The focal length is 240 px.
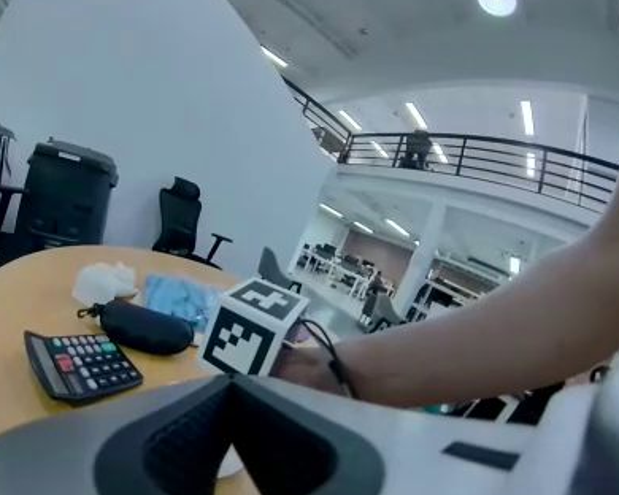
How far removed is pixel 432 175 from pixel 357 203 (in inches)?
71.29

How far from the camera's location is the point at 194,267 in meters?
0.847

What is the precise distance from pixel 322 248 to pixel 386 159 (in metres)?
2.420

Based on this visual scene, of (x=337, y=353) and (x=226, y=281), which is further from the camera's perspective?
(x=226, y=281)

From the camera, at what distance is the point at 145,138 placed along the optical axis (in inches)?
63.93

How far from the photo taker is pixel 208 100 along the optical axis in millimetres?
1937

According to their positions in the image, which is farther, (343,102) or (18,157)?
(343,102)

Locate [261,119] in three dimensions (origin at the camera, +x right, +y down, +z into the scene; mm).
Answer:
(-460, -1399, 2422)

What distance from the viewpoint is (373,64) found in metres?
4.072

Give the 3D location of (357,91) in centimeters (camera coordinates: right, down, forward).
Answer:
(107.2, -297.9, 436.6)

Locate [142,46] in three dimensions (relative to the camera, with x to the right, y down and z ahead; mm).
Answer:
(-1246, -1752, 1344)

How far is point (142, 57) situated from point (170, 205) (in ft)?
4.414

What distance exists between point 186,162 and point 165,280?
6.182ft

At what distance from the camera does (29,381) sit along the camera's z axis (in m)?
0.131

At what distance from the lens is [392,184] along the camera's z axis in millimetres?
4223

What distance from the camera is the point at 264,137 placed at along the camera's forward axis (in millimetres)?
2520

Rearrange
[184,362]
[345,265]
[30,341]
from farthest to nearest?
[345,265]
[184,362]
[30,341]

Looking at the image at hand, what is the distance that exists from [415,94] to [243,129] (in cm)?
363.7

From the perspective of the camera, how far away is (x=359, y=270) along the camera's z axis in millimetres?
5579

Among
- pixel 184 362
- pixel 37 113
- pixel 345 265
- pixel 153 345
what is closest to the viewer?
pixel 153 345

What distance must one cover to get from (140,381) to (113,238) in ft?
6.688

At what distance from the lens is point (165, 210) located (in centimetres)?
177.2

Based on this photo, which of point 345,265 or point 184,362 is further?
point 345,265
